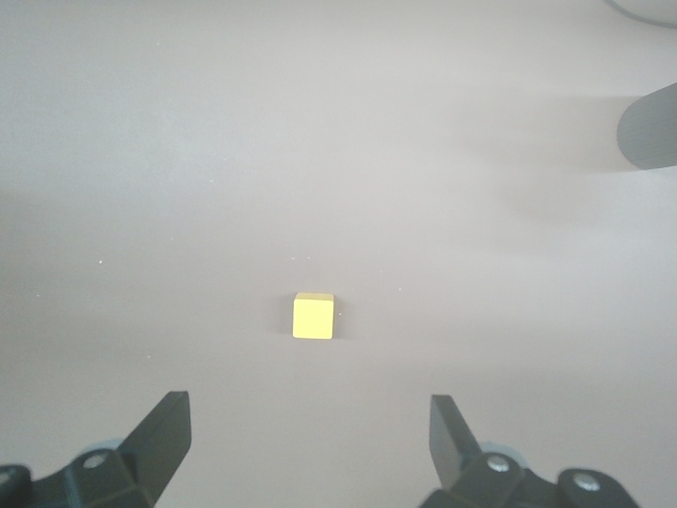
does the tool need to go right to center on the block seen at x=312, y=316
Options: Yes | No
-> No
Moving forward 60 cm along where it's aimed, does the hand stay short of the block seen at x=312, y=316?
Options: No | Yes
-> No
